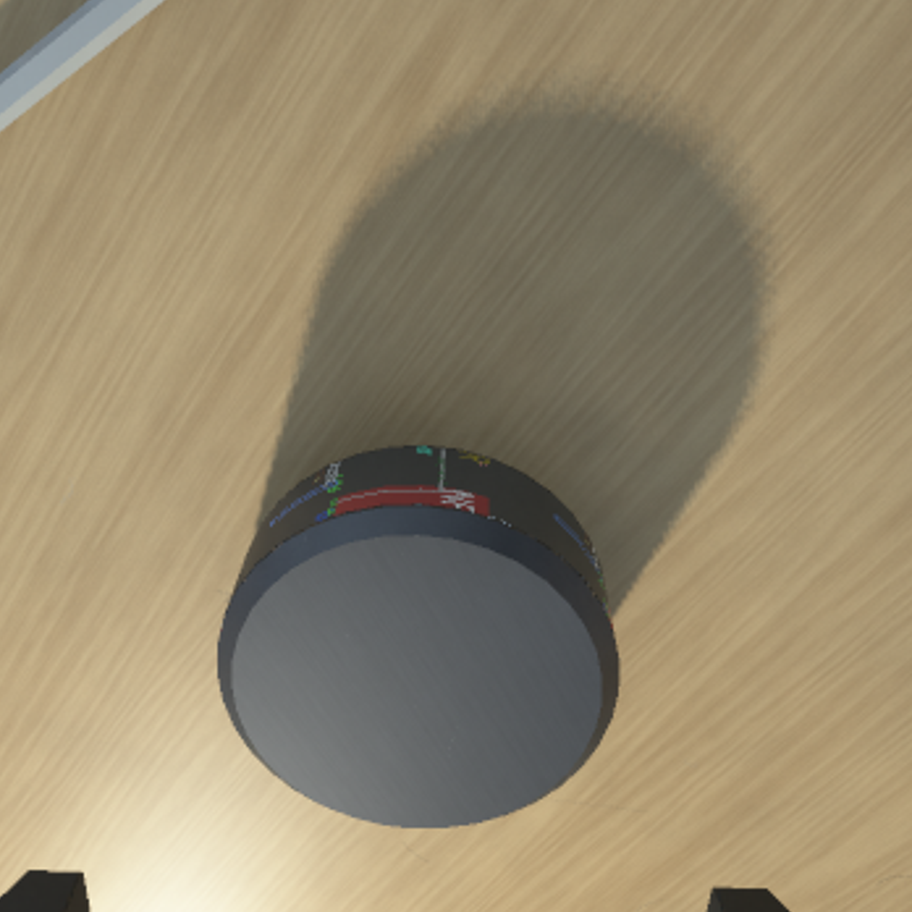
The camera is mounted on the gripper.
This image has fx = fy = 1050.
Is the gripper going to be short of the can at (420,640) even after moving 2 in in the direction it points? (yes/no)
Yes
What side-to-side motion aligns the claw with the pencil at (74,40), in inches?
Measured left/right from the fingertips, the pencil at (74,40) sits 2.3 in to the left.
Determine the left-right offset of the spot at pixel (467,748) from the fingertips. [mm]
Taken left-right from the claw, the spot at pixel (467,748) is located 14 mm to the right.
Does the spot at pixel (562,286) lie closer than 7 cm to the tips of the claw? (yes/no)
No
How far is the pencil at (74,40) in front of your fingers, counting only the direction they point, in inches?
The forward distance from the fingertips along the gripper's pointing direction to the pencil at (74,40) is 4.4 in.
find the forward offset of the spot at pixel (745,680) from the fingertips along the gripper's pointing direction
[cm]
Along the gripper's pointing direction, the spot at pixel (745,680) lies ahead of the fingertips by 11.2 cm.
